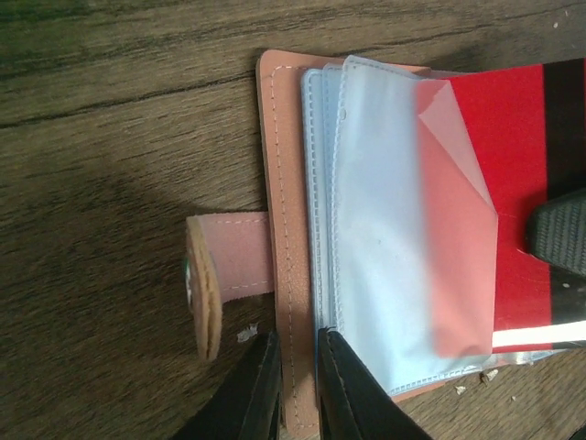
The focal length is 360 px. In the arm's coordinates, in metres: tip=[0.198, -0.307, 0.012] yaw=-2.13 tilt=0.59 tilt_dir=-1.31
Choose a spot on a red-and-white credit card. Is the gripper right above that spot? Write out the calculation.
Red-and-white credit card: at (513, 183)
Where the gripper would land: (293, 349)
Gap right in the image ≈ 0.060 m
Gap up in the image ≈ 0.046 m
Image right, in the arm's axes = (cos(yaw), sin(yaw)) = (cos(-2.13), sin(-2.13)) = (-0.531, -0.848)
Image up, in the arm's axes = (-sin(yaw), cos(yaw)) = (0.848, -0.531)
Move = gap right × image right + gap up × image up = 0.060 × (-0.531, -0.848) + 0.046 × (0.848, -0.531) = (0.007, -0.075) m
Target = tip + move = (0.198, -0.307) + (0.007, -0.075) = (0.205, -0.382) m
Distance to move = √(0.007² + (-0.075)²) = 0.075 m
Lined up (within 0.02 m)? 0.075 ≥ 0.02, so no
